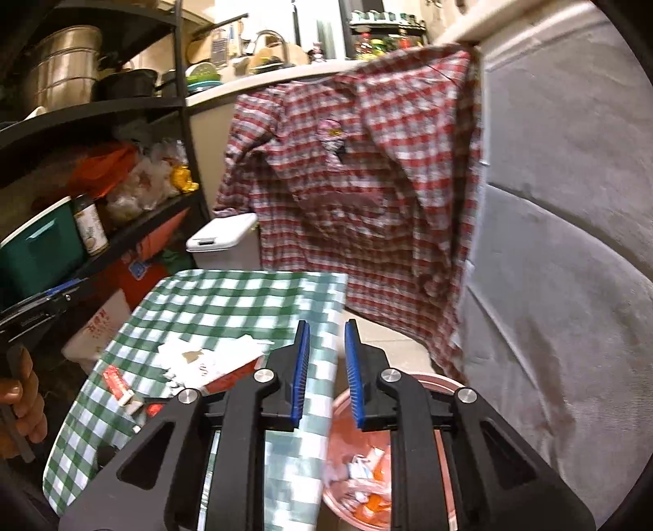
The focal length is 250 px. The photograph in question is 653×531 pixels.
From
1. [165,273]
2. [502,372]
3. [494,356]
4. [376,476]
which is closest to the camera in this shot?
[502,372]

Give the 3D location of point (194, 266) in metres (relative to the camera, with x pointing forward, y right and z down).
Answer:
(0.976, -0.569, -0.006)

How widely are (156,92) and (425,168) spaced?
948 millimetres

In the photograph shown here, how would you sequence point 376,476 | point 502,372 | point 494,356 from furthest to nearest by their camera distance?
point 376,476 > point 494,356 > point 502,372

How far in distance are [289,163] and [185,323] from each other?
1.777ft

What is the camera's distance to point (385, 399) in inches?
2.67

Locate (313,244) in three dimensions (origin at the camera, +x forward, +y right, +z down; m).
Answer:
(0.877, -0.045, -0.084)

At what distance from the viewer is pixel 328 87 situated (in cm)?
55.0

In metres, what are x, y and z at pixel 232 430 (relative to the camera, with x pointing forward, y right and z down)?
(0.050, -0.024, 0.041)

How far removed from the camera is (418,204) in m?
0.481

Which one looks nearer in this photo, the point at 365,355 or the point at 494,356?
the point at 365,355

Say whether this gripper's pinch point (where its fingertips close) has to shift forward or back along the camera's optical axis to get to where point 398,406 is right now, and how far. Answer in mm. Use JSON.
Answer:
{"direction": "back", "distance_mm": 67}

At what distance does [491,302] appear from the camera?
0.337 metres

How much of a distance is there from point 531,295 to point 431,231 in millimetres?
275

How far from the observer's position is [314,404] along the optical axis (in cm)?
28.3

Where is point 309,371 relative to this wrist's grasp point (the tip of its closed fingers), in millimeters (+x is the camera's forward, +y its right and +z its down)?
(198, -24, 108)

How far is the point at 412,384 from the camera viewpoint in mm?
69

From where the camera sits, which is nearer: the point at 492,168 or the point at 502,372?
the point at 502,372

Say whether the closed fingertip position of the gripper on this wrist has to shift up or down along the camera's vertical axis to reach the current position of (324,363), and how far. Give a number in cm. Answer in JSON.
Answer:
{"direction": "down", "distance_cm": 10.1}

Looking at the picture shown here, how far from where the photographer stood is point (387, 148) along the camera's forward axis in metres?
0.467

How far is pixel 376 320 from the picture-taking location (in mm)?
814

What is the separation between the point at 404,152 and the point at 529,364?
16.85 inches

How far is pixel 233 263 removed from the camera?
0.732m

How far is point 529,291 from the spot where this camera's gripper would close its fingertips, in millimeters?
276

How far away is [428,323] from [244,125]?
2.744ft

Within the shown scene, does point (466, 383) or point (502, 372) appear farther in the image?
point (466, 383)

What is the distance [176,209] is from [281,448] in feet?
2.503
